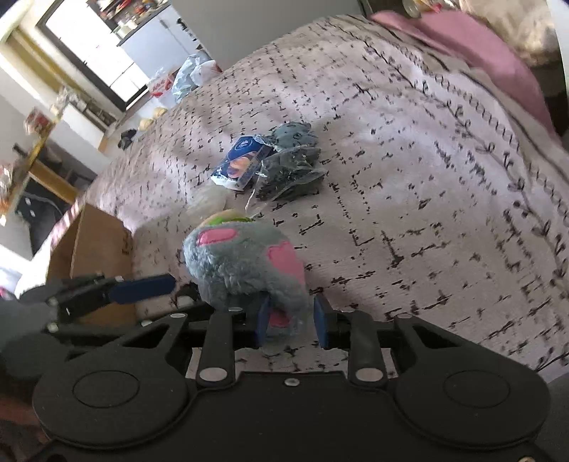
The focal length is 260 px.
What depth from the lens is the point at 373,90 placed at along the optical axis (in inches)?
11.16

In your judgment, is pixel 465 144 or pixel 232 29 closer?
pixel 465 144

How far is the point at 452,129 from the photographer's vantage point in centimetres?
20.3

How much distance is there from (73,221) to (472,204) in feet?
1.650

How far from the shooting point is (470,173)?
0.184 metres

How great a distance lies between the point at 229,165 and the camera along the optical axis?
298mm

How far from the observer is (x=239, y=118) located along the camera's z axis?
0.390 m

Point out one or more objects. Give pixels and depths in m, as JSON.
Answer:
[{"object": "cardboard box", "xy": [96, 249], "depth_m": 0.276}]

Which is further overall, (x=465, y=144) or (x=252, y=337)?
(x=465, y=144)

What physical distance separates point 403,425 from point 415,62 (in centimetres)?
37.2

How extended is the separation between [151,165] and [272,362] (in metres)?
0.451

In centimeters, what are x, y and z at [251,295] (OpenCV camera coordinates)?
(-2.4, 3.5, 15.3)

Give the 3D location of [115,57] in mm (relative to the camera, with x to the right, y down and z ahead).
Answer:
(-1991, -2010, 2000)

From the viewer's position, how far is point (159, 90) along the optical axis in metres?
2.027

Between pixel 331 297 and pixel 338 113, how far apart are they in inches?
8.70

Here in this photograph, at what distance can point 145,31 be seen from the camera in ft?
5.321

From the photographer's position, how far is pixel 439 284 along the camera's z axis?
167 millimetres

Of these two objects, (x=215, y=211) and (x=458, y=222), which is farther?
(x=215, y=211)
